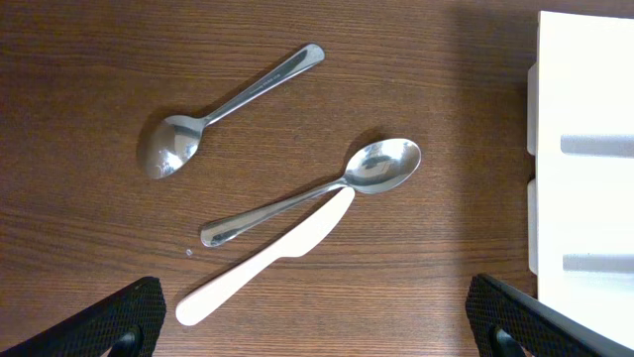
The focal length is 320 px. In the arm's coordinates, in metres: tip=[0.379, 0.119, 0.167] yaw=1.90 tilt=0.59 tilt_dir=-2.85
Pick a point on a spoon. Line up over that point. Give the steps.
Spoon: pixel (381, 165)
Going straight down, the gripper lands at: (311, 248)
Error right in the picture ≈ 0.060 m
Error up in the picture ≈ 0.071 m
Picture right, in the arm's axes = (cos(yaw), sin(yaw)) = (cos(1.90), sin(1.90)) = (-0.323, 0.946)
Picture up, in the arm's axes = (-sin(yaw), cos(yaw)) = (-0.946, -0.323)
Move = error right · picture right + error up · picture up = 0.060 · (-0.323, 0.946) + 0.071 · (-0.946, -0.323) = (-0.087, 0.034) m
Goal = tip + move = (0.379, 0.119) + (-0.087, 0.034) = (0.292, 0.153) m
Distance to move = √((-0.087)² + 0.034²) = 0.093 m
Lined up already (within 0.02 m)? 0.093 ≥ 0.02, so no
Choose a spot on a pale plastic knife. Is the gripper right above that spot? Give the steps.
Pale plastic knife: pixel (205, 298)
Going straight down, the gripper lands at: (311, 248)
Error right in the picture ≈ -0.086 m
Error up in the picture ≈ -0.041 m
Picture right, in the arm's axes = (cos(yaw), sin(yaw)) = (cos(1.90), sin(1.90)) = (-0.323, 0.946)
Picture up, in the arm's axes = (-sin(yaw), cos(yaw)) = (-0.946, -0.323)
Move = error right · picture right + error up · picture up = -0.086 · (-0.323, 0.946) + (-0.041) · (-0.946, -0.323) = (0.067, -0.068) m
Goal = tip + move = (0.379, 0.119) + (0.067, -0.068) = (0.446, 0.051) m
Distance to move = √(0.067² + (-0.068)²) = 0.095 m
Lined up (within 0.02 m)? 0.095 ≥ 0.02, so no
